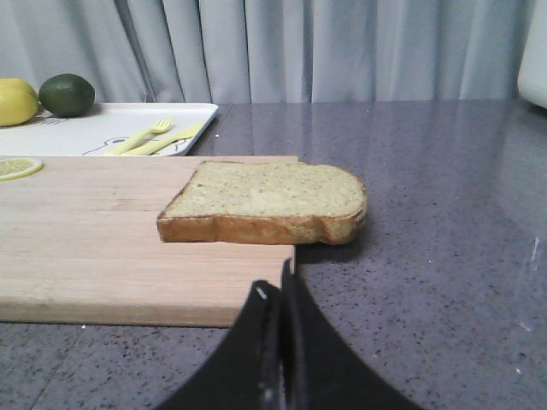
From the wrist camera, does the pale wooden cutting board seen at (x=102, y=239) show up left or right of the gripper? Left, no doubt.
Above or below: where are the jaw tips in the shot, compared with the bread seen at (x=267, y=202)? In the shot, the jaw tips are below the bread seen at (x=267, y=202).
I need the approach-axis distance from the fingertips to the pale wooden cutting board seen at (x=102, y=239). About 16.4 cm.
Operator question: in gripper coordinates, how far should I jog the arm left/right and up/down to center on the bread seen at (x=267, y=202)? It's 0.6 cm left and 3.8 cm down in the gripper's frame.
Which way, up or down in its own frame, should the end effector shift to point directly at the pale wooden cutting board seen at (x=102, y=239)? Go down.
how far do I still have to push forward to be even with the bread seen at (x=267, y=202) 17.8 cm more.
